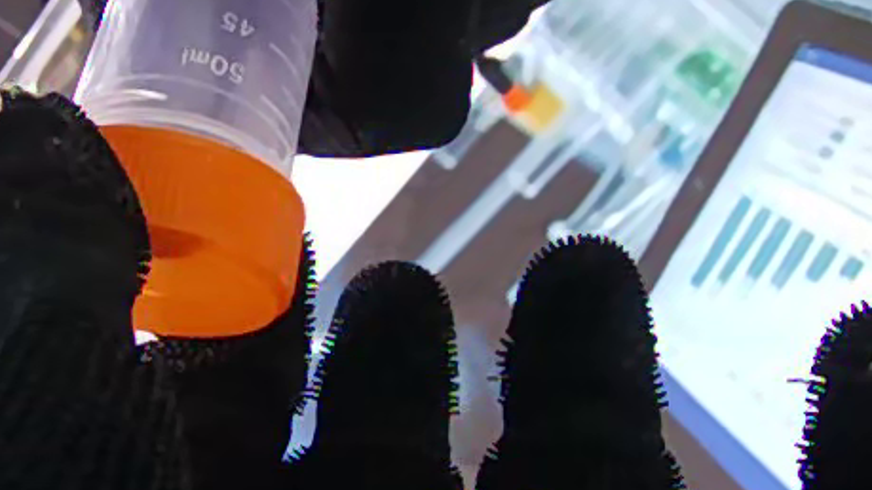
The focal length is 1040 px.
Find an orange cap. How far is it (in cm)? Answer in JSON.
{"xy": [223, 207], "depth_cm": 12.8}
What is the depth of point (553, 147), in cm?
96.6
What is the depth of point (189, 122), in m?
0.131
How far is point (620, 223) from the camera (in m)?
0.858
